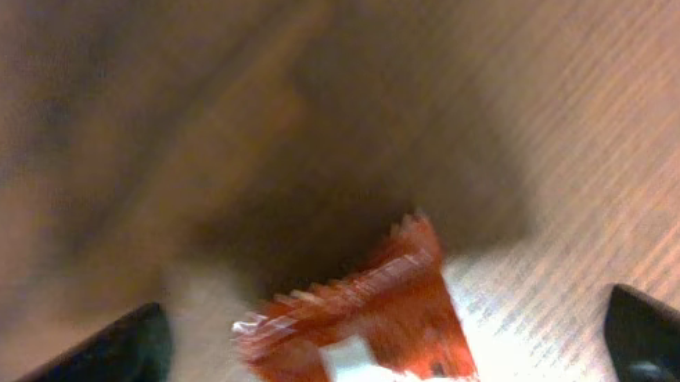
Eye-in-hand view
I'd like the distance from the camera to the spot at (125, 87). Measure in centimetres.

The spot at (125, 87) sits 10.2 cm from the camera.

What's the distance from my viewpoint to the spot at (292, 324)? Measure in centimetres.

From the look of it, the spot at (292, 324) is 10.1 cm from the camera.

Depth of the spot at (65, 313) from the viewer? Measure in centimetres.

The camera sees the spot at (65, 313) at a depth of 10.9 cm.

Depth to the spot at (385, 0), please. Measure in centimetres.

The spot at (385, 0) sits 10.2 cm from the camera.

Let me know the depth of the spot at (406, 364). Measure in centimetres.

The depth of the spot at (406, 364) is 9.8 cm.

